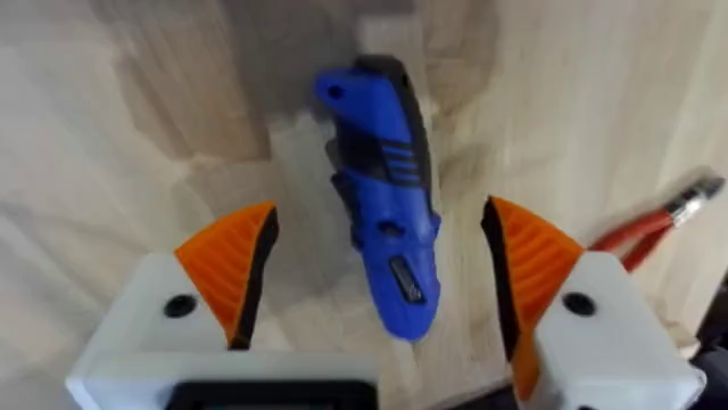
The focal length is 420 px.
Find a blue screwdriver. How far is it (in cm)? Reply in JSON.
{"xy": [381, 195], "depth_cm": 22.1}
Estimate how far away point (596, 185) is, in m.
0.32
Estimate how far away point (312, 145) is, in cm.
23.4
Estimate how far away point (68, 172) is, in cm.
20.7
